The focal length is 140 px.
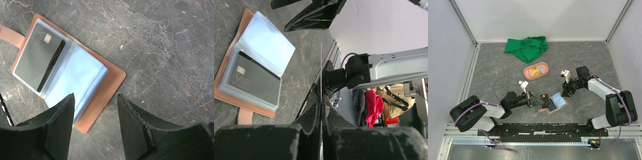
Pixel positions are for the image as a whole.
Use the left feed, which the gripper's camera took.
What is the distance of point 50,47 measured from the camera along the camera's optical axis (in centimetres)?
19.1

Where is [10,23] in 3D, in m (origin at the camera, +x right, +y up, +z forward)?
(-0.158, 0.092, 0.223)

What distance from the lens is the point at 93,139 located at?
204 millimetres

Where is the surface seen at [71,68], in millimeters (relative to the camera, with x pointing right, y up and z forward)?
(-47, 15, 189)

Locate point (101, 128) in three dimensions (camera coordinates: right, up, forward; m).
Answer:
(-0.008, -0.067, 0.198)

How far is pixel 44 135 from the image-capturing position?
6.3cm

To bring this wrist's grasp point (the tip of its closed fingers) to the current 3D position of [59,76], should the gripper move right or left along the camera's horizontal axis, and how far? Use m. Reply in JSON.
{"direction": "left", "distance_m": 0.054}

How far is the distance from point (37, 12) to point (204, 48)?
22.3cm

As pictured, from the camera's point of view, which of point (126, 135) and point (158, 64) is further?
point (158, 64)

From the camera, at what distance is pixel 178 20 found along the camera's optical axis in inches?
6.40

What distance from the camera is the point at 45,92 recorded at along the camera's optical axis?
207 millimetres

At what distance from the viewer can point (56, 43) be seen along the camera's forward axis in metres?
0.189

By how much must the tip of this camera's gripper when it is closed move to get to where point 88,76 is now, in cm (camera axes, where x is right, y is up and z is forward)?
(-1.1, 2.2, 3.0)

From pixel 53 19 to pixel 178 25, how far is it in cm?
16.2

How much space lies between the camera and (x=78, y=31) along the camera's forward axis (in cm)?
19.4

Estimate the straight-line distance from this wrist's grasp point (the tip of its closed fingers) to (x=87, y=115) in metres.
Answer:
0.063

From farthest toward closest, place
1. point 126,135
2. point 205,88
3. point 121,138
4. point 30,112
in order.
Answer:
1. point 30,112
2. point 121,138
3. point 205,88
4. point 126,135

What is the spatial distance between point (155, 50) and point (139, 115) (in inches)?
4.15

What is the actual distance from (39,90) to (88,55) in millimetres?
93

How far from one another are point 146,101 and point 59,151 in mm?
122

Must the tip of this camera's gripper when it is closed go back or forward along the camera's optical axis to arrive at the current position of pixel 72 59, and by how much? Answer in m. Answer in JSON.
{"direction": "forward", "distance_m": 0.038}

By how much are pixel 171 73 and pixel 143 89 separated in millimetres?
37

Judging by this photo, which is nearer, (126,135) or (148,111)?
(126,135)

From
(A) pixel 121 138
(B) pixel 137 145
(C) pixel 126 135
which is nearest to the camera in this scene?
(B) pixel 137 145

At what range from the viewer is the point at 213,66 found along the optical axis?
0.159 metres

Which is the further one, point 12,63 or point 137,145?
point 12,63

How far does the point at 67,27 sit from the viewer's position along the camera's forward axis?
19.8cm
